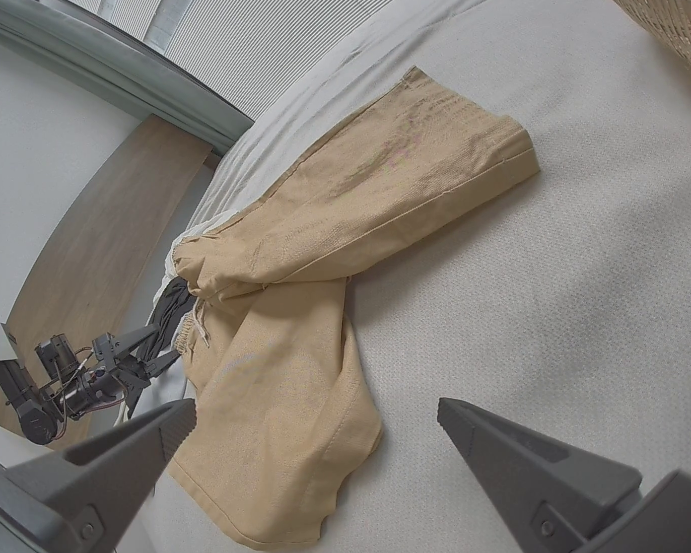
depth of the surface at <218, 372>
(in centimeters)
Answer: 18.1 cm
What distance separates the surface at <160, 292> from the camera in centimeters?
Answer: 53.3 cm
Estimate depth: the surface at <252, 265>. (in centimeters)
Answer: 18.3 cm
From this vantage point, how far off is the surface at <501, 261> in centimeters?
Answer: 12.2 cm
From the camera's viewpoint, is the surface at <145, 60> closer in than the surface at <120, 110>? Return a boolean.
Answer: true
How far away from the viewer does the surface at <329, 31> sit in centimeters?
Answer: 82.4 cm
